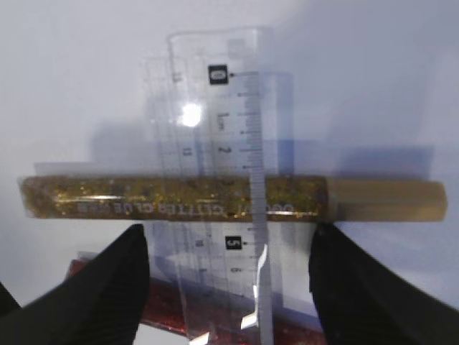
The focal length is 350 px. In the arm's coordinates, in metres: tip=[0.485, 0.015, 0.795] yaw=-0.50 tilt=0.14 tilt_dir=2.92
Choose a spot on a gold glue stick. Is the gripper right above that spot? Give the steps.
Gold glue stick: at (298, 198)
Where the gripper would land: (227, 233)
Error right in the picture ≈ 0.022 m
Error up in the picture ≈ 0.021 m
Picture right, in the arm's axes = (cos(yaw), sin(yaw)) = (cos(-0.50), sin(-0.50)) = (0.878, -0.479)
Picture up, in the arm's axes = (-sin(yaw), cos(yaw)) = (0.479, 0.878)
Move = error right * picture right + error up * picture up = 0.022 * (0.878, -0.479) + 0.021 * (0.479, 0.878) = (0.029, 0.008) m
Target = tip + move = (0.485, 0.015) + (0.029, 0.008) = (0.514, 0.023) m
Distance to move = sqrt(0.029^2 + 0.008^2) = 0.030 m
Lined up (within 0.02 m)? 0.030 >= 0.02, so no
